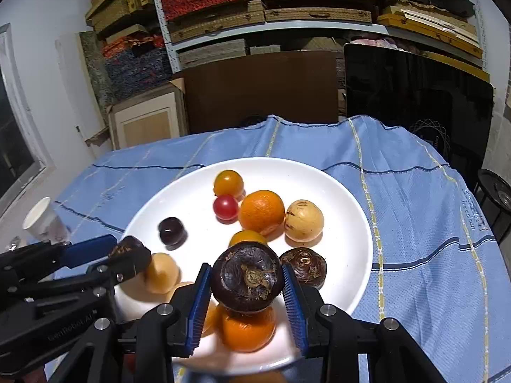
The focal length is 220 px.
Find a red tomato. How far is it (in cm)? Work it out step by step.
Pixel: (225, 205)
Edge pixels: (226, 194), (226, 220)
Size in the image = 220 − 194 = 26 px
True size ≈ 2.9 cm
Depth = focal length × true size / size in the image = 220 × 2.9 / 26 = 24.5 cm
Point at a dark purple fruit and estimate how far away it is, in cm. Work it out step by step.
Pixel: (247, 275)
Edge pixels: (223, 304), (271, 249)
Size in the image = √((271 − 223)² + (304 − 249)²) = 73 px
True size ≈ 3.8 cm
Depth = focal length × true size / size in the image = 220 × 3.8 / 73 = 11.5 cm
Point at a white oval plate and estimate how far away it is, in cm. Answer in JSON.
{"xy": [344, 243], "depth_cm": 19.0}
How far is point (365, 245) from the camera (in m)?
0.165
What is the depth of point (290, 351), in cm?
12.0
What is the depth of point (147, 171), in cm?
40.8
